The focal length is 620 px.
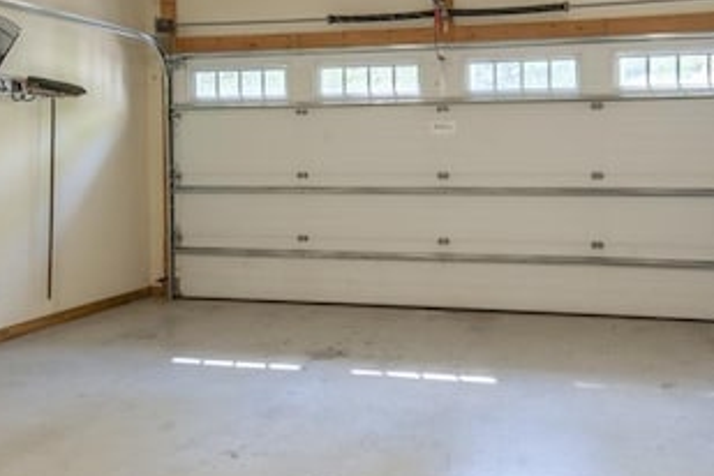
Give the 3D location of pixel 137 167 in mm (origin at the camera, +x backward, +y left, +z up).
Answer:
(-5698, 1807, 655)

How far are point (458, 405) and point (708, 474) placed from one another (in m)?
1.17

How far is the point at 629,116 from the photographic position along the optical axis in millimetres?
4205

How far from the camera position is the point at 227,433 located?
3.04m

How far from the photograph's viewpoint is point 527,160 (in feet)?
15.0

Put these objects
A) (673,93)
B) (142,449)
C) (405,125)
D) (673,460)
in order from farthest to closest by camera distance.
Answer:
(405,125)
(673,93)
(142,449)
(673,460)

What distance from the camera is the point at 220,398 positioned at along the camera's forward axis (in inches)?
136

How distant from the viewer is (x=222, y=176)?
554cm

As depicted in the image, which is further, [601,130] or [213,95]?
[213,95]

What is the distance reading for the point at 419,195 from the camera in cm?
492

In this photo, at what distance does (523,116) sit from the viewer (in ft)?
14.8

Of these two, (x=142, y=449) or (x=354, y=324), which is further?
(x=354, y=324)

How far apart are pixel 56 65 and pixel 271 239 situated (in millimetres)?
2017

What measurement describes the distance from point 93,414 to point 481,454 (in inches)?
74.2

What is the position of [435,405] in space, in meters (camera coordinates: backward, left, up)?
(-3.15, -0.41, -0.79)

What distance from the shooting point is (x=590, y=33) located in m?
4.21

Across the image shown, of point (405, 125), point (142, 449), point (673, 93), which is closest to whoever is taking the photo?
point (142, 449)

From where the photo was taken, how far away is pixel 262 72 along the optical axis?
5307 millimetres

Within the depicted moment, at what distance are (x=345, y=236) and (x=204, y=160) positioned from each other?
1416 millimetres

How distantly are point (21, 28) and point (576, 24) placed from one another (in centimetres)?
386

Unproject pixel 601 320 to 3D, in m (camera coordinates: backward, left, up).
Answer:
(-4.42, -1.81, -0.59)

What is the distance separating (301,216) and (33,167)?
6.17ft

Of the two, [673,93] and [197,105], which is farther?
[197,105]
